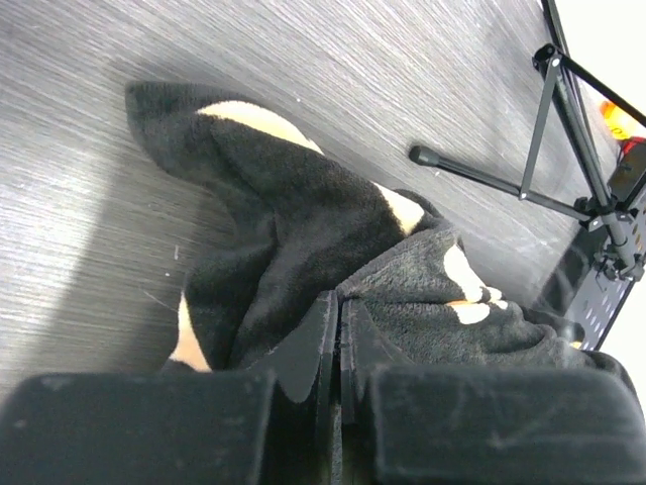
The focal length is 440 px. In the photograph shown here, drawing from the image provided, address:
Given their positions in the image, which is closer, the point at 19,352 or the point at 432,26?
the point at 19,352

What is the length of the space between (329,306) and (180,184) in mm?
213

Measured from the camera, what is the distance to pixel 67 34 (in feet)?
0.782

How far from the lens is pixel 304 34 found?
316 mm

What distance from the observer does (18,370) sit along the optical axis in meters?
0.284

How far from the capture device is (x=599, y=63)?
0.543m

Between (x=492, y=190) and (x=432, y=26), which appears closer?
(x=432, y=26)

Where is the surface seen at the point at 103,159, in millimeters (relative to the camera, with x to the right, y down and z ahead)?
(-133, -51, 270)

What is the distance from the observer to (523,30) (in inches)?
17.63

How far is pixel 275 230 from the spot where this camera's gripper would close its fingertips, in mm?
110

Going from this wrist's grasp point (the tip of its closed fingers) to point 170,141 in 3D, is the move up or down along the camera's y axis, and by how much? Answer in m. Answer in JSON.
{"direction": "up", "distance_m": 0.079}

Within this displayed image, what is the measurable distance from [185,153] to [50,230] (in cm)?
9.2

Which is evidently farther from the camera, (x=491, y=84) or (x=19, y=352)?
(x=491, y=84)

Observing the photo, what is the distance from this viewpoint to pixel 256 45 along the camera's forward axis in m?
0.299

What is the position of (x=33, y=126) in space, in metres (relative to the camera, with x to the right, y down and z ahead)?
(-0.158, -0.063, 0.244)

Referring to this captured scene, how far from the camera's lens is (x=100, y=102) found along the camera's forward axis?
25.8 centimetres

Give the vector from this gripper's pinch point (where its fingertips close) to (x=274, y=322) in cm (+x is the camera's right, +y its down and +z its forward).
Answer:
(-2.8, 2.0, 6.3)

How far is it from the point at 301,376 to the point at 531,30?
50.7 cm

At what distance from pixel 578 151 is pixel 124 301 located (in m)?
0.473

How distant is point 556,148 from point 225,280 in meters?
0.506

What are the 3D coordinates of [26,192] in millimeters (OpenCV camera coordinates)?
(-168, -28, 253)

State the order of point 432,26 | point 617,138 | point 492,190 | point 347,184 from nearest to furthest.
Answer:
point 347,184 < point 432,26 < point 492,190 < point 617,138

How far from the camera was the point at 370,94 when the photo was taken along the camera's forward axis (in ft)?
1.206

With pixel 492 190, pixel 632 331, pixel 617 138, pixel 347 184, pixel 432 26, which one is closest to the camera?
pixel 347 184

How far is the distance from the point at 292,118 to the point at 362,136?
0.074m

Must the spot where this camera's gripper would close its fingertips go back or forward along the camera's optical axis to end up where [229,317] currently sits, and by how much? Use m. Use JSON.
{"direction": "forward", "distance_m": 0.084}

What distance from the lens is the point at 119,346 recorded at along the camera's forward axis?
0.318 meters
